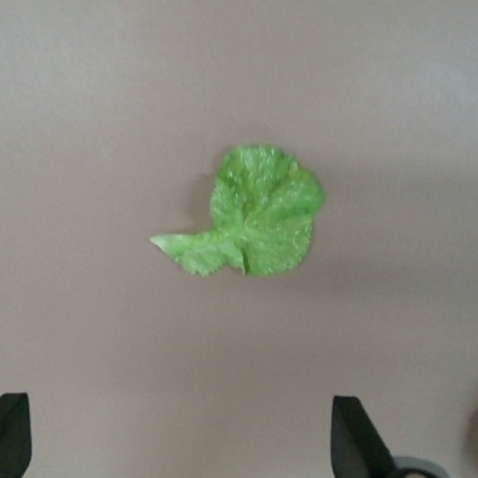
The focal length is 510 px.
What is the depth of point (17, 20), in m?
0.46
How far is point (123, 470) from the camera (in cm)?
57.3
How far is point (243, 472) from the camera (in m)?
0.58
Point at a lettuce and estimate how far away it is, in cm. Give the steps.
Position in the image: (266, 205)
Endpoints: (202, 275), (300, 167)
Span in pixels = sqrt((300 - 202)^2 + (275 - 167)^2) = 146 px
True span: about 14.3 cm
Distance from the camera = focal length * true span / span in pixels = 510 * 14.3 / 146 = 50.0 cm
